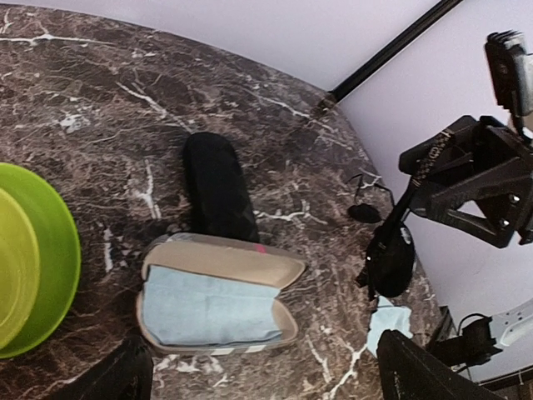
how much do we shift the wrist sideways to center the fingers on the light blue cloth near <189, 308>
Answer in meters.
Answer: left by 0.062 meters
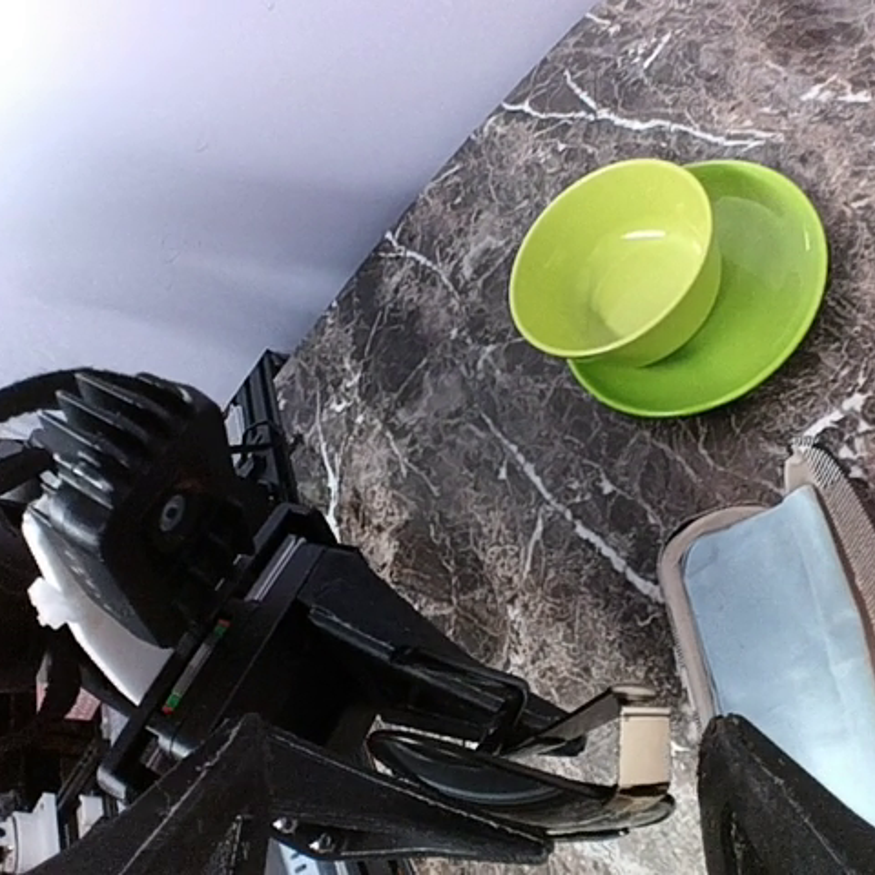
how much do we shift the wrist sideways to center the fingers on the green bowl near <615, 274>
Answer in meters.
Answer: right by 0.070 meters
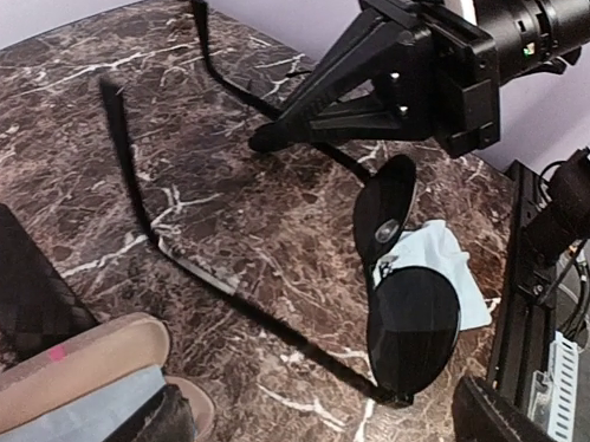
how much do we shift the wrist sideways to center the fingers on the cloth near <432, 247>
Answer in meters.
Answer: right by 0.117 meters
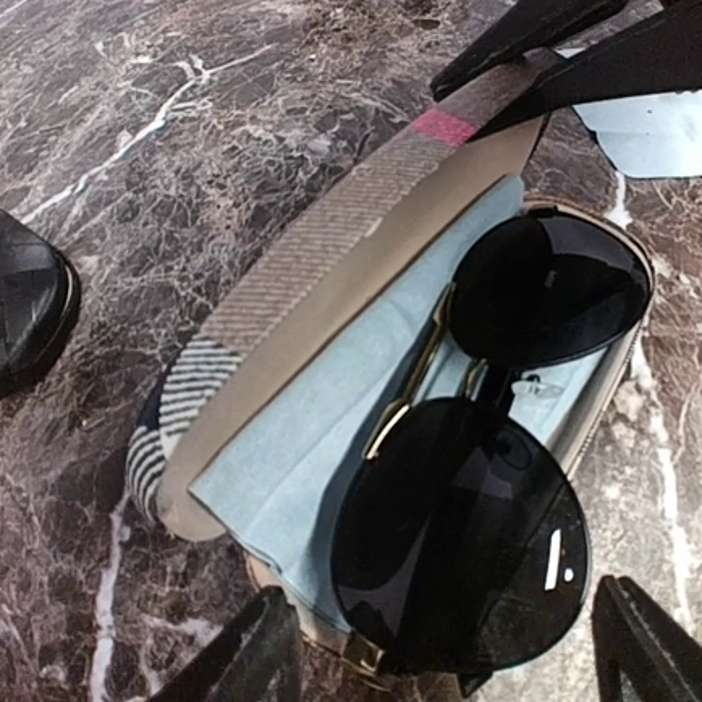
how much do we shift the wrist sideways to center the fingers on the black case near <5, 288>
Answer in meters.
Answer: left by 0.136 meters
